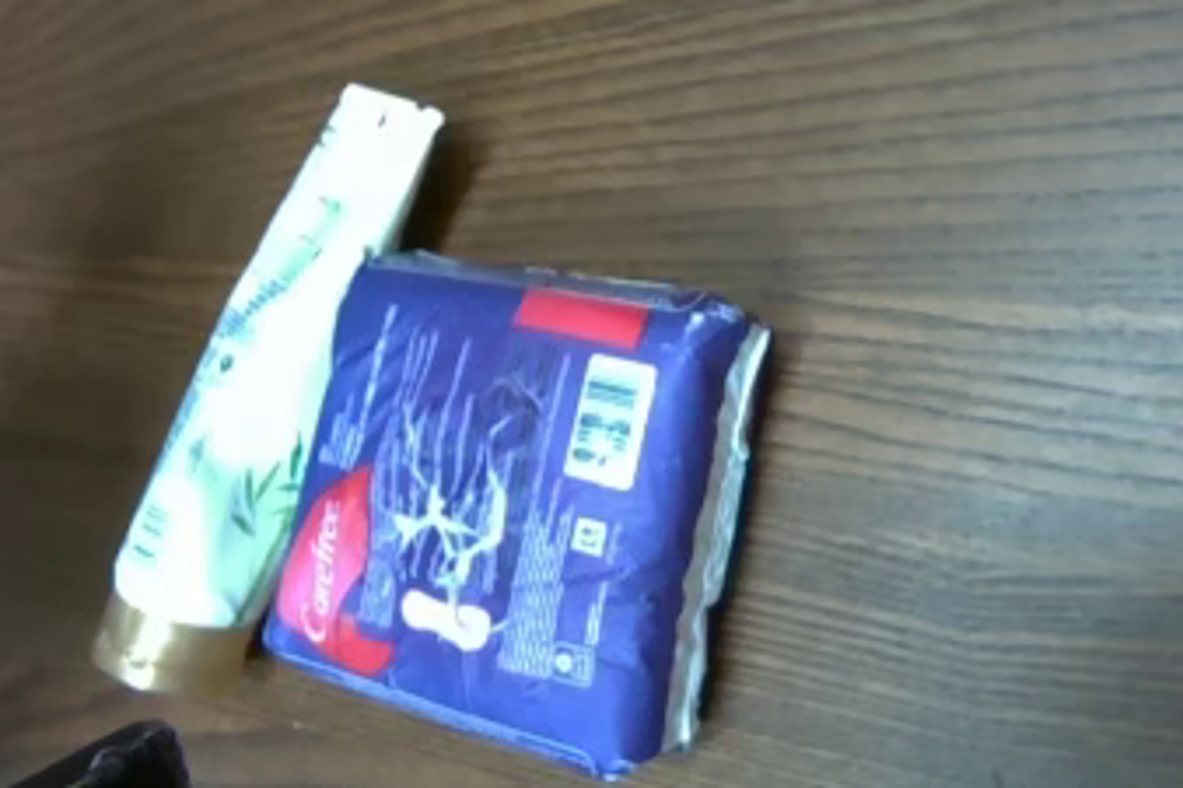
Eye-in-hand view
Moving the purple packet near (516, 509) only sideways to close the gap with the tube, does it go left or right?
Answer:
left
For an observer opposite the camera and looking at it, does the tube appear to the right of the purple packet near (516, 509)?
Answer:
yes
